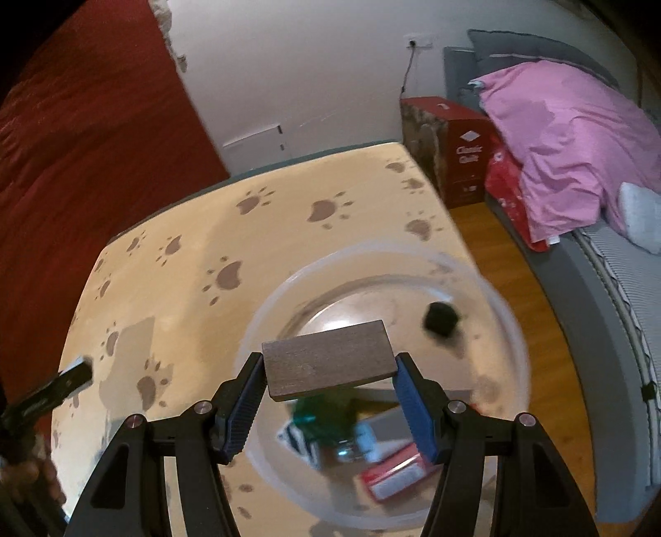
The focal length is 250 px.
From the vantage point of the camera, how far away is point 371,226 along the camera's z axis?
286 millimetres

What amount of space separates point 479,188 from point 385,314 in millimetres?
1335

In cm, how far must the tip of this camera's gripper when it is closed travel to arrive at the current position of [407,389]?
4.5

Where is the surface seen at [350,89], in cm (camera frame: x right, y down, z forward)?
(11.2, -119.6, 115.8)

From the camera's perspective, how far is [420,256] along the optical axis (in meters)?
0.220

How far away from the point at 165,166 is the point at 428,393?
1.232 metres

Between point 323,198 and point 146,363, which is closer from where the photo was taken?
point 146,363

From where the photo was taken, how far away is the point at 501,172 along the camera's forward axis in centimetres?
95.0

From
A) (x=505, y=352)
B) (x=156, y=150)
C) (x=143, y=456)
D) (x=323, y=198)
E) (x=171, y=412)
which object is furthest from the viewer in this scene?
(x=156, y=150)

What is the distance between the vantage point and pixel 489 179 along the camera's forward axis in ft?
3.474

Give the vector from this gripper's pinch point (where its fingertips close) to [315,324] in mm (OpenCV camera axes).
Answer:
(-17, -6, 106)

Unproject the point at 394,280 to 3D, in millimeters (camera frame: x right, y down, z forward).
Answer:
(60, -10, 242)

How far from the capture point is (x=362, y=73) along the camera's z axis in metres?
1.074

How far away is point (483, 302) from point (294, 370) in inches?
7.23

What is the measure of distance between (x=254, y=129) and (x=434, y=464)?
68.82 inches

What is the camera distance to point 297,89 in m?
1.144

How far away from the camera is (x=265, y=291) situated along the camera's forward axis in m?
0.268

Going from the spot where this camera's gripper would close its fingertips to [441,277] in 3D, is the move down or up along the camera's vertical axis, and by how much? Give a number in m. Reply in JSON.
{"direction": "up", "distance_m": 0.050}

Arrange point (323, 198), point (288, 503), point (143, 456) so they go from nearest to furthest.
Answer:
point (143, 456)
point (288, 503)
point (323, 198)

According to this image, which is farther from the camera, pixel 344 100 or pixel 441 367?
pixel 344 100

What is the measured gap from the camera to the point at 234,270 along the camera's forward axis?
0.972 ft

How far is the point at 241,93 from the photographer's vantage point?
3.645ft

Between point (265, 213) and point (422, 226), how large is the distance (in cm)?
21.3

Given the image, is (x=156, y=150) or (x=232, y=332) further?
(x=156, y=150)

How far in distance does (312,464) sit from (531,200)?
118.0 centimetres

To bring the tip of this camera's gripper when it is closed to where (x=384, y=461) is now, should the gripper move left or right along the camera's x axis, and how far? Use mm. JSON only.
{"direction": "right", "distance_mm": 32}

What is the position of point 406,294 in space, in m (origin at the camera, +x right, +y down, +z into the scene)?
(0.069, 0.003, 0.231)
